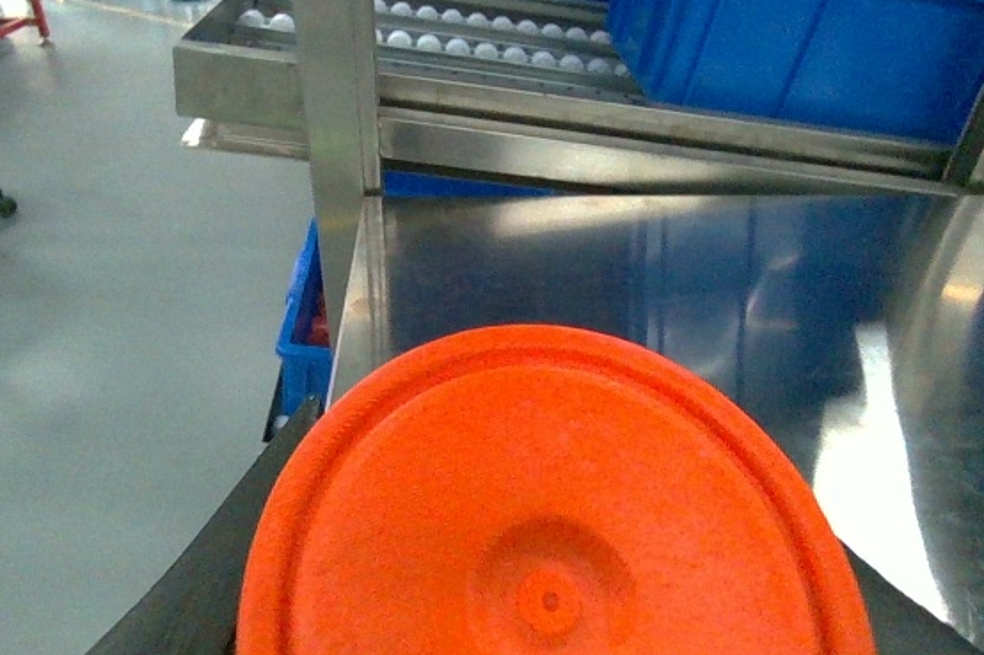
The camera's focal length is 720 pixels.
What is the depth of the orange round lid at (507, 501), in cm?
6.7
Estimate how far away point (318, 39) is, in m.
0.612
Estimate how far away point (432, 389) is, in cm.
6.8
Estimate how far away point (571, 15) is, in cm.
109.3
